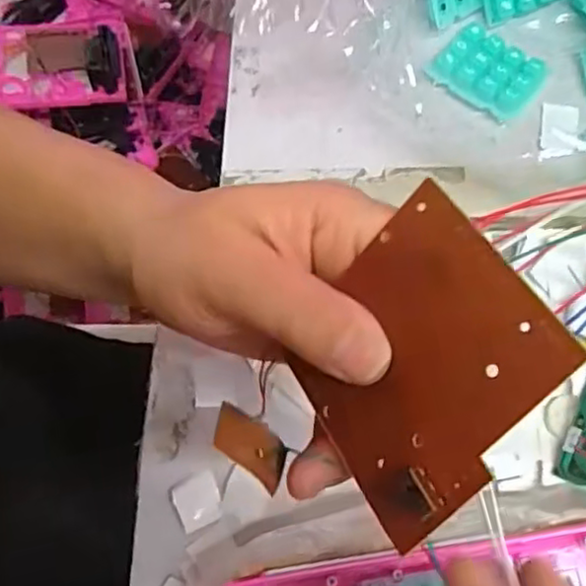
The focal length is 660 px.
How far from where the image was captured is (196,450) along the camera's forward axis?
1.104 feet

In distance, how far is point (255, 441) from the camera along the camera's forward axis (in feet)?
0.700

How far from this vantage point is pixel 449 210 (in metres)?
0.177

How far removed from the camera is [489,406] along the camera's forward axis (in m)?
0.158

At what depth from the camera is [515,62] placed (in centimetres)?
35.7

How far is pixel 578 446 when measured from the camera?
0.296 metres

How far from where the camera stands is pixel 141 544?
326mm

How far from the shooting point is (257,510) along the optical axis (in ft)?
1.056
